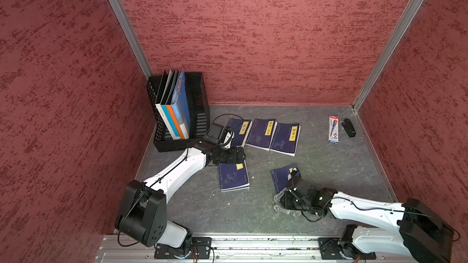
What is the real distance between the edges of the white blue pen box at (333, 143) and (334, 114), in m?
0.187
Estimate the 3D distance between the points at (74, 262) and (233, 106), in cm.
93.3
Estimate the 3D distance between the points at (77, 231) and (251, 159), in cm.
68.5
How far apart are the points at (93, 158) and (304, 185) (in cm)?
74.4
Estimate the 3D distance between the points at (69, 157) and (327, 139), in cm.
107.1
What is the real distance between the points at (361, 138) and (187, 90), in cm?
94.3
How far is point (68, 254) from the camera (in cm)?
62.7
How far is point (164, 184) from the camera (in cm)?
46.7
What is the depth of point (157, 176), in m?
0.486
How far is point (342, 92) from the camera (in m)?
1.192
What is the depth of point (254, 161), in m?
0.997
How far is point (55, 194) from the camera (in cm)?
57.8
